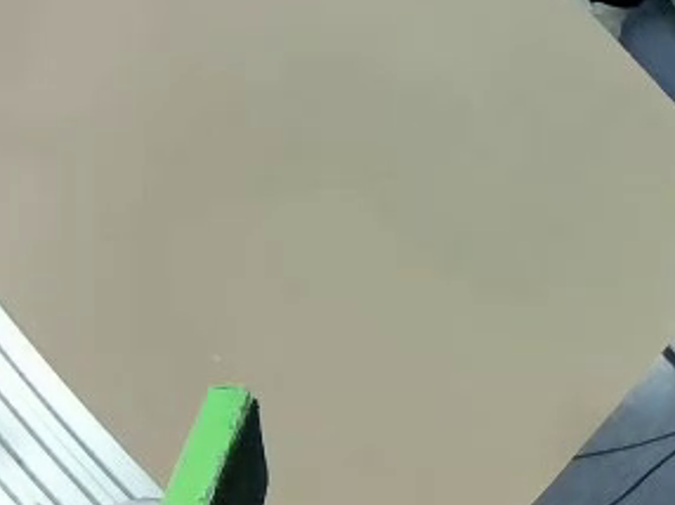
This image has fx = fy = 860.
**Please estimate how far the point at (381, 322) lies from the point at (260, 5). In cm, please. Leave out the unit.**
30.5

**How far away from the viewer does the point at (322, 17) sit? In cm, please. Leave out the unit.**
76.6

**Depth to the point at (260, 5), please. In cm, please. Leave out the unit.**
75.9

